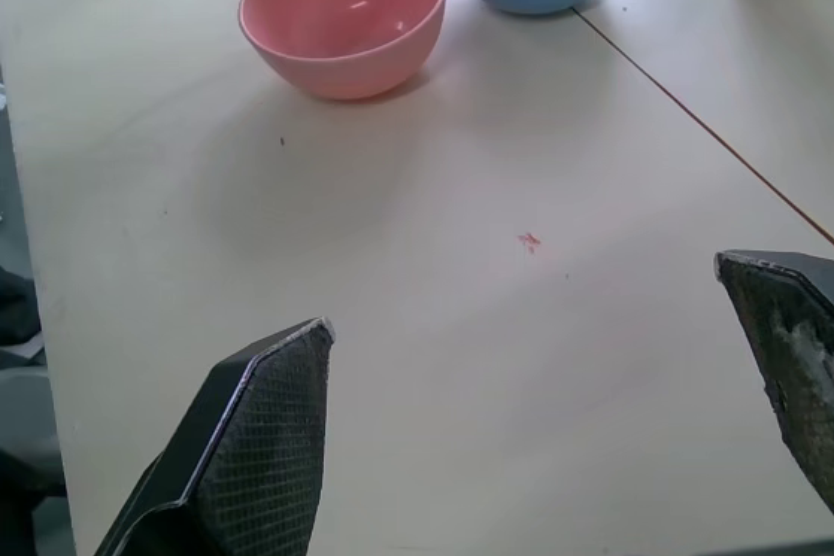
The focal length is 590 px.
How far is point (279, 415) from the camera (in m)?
0.079
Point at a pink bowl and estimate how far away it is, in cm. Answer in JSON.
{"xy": [343, 14], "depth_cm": 40.8}
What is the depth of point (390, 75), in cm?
35.1
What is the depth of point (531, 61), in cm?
38.9
